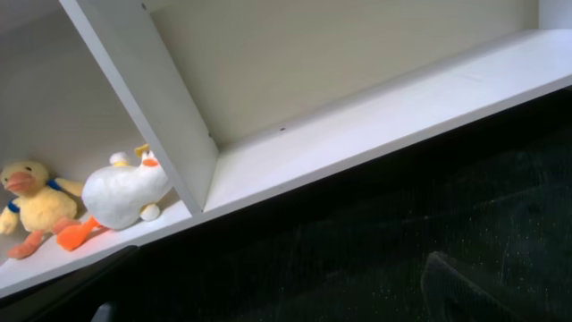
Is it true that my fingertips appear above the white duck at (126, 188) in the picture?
No.
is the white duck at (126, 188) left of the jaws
Yes.
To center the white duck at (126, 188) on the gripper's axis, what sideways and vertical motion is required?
Left by 18.8 centimeters; down by 11.2 centimeters.
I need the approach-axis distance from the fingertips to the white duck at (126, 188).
20.9 centimeters.
